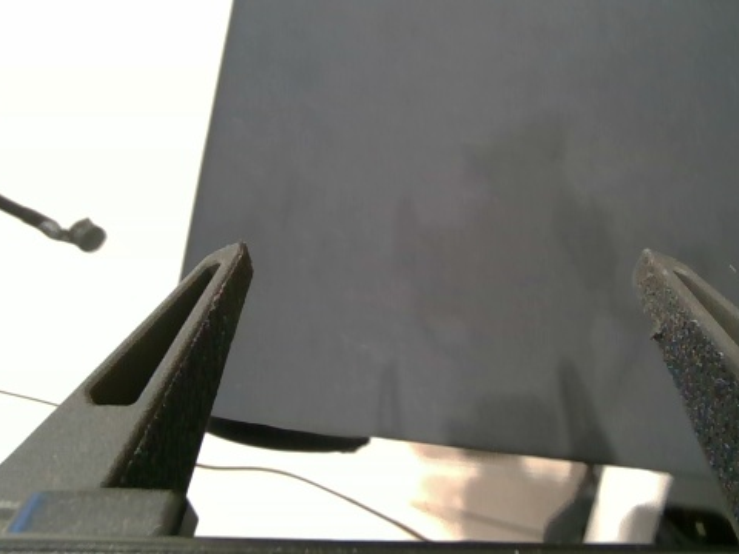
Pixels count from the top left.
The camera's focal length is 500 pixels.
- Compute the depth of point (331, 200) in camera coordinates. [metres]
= 0.342
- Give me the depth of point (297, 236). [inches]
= 13.5
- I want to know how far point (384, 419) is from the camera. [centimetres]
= 30.4
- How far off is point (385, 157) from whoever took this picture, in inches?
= 13.3
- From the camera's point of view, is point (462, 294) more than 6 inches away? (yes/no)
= Yes.
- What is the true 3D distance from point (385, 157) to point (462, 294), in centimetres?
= 10.8
